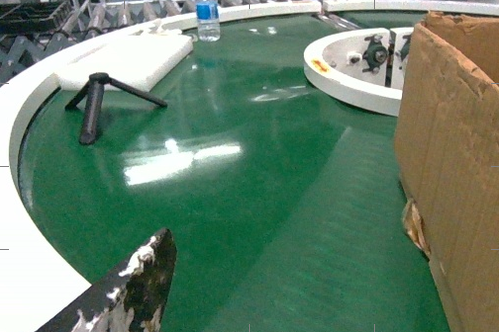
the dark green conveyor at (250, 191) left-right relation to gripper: left
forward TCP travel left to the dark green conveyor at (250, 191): 12.8 inches
